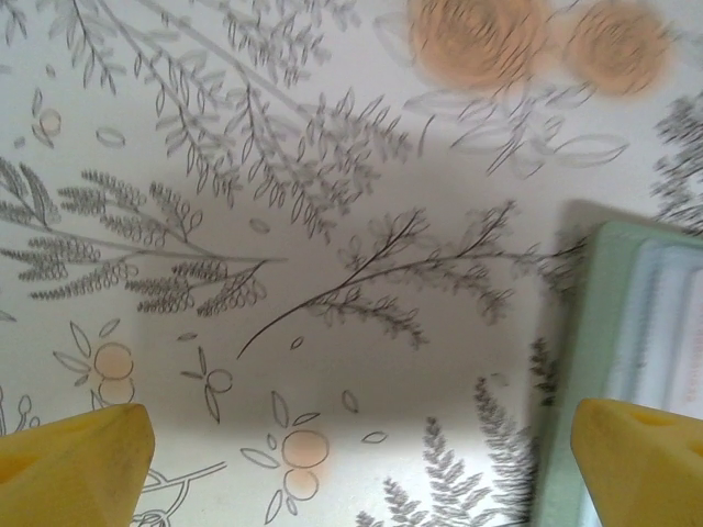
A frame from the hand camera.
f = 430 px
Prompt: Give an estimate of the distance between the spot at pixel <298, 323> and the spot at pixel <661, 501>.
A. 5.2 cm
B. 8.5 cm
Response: B

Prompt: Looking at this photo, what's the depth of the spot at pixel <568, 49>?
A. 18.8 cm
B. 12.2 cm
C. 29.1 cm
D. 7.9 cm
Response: B

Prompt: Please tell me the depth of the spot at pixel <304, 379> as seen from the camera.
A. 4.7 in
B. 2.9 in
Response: A

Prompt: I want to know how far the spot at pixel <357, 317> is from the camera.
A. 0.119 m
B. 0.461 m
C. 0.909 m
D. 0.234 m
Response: A

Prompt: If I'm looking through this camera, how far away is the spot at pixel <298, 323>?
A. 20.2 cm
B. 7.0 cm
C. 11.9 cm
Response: C

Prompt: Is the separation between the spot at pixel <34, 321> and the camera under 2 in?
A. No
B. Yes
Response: A

